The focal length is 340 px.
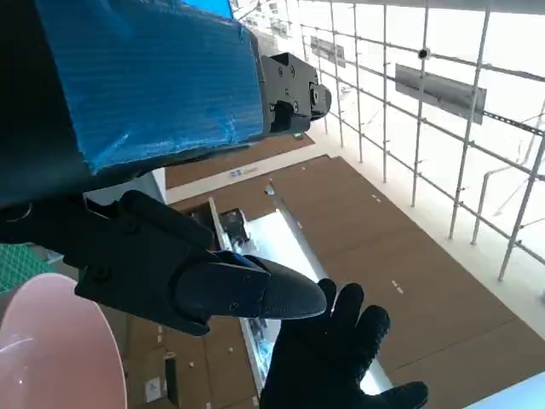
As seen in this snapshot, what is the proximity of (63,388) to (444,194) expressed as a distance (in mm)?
3382

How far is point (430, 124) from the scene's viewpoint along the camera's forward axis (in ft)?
10.276

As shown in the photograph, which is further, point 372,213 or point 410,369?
point 372,213

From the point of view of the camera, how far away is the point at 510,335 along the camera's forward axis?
193.4 centimetres

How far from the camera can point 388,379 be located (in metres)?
1.838

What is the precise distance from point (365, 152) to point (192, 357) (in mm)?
3050

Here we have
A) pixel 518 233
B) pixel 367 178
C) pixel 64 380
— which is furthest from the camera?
pixel 367 178

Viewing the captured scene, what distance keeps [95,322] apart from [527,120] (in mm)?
2845

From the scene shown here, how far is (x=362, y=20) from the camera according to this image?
3.656m

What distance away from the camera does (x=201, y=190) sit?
12.304 ft

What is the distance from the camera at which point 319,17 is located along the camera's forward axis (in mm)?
4351

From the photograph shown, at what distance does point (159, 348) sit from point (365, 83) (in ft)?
11.416

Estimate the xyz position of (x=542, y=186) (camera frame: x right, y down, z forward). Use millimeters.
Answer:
(1933, -146, 2353)

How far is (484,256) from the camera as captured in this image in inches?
104.21

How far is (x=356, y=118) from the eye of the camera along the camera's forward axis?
430.1 cm

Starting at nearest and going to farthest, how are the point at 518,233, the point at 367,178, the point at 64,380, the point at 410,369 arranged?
1. the point at 64,380
2. the point at 410,369
3. the point at 518,233
4. the point at 367,178

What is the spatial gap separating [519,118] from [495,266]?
1103 mm

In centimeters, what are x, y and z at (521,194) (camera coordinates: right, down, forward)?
(192.0, -9.2, 253.6)

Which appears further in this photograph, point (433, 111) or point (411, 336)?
point (433, 111)

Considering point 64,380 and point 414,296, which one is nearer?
point 64,380

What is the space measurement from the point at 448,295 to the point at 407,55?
2.241 metres

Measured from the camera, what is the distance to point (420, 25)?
2.919 meters

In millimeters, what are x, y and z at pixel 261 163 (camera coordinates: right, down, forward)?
(-116, -529, 4077)
